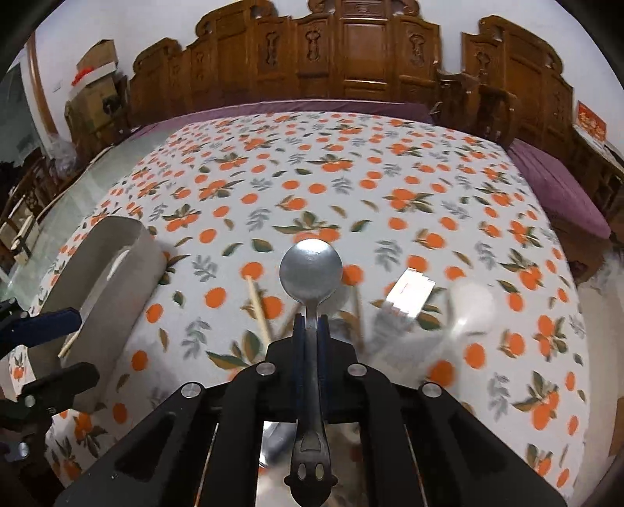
Could you check which is nearer to the camera, the surface at x=416, y=160 or the surface at x=274, y=81?
Options: the surface at x=416, y=160 | the surface at x=274, y=81
-> the surface at x=416, y=160
Compute the depth of the surface at x=280, y=240 in camera coordinates.
Options: 23 cm | 15 cm
-> 23 cm
The surface at x=402, y=347 or the surface at x=237, y=312, farther from camera?
Options: the surface at x=237, y=312 | the surface at x=402, y=347
-> the surface at x=237, y=312
Report the depth value at the surface at x=132, y=106.
Options: 49 cm | 120 cm | 77 cm | 188 cm
-> 120 cm
Please tell me the depth of the surface at x=436, y=245 as seen from the camera.
Options: 21 cm | 32 cm
-> 21 cm
What's the straight distance from the surface at x=416, y=160 over to the surface at x=402, y=347?
Options: 28 cm | 56 cm | 112 cm
-> 28 cm
